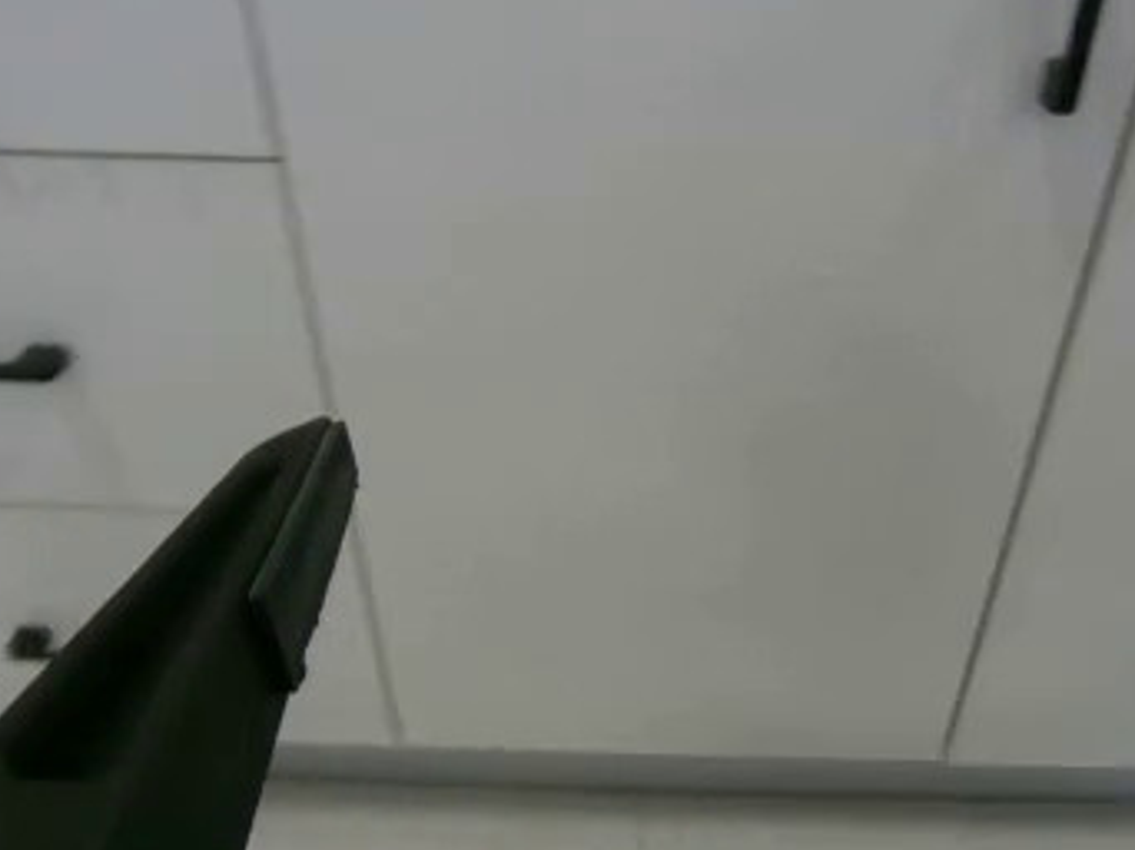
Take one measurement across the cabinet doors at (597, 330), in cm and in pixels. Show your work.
True span ≈ 38.3 cm
Opposite edges: (326, 330), (1057, 330)
Span in the image = 1057 - 326 = 731 px
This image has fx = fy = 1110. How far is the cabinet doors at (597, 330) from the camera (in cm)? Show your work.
Depth = focal length × true span / span in the image = 1110 × 38.3 / 731 = 58.2 cm
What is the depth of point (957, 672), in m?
0.742
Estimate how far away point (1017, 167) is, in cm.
52.2
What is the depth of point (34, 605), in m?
0.711
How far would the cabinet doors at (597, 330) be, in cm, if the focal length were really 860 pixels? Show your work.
Depth = focal length × true span / span in the image = 860 × 38.3 / 731 = 45.1 cm
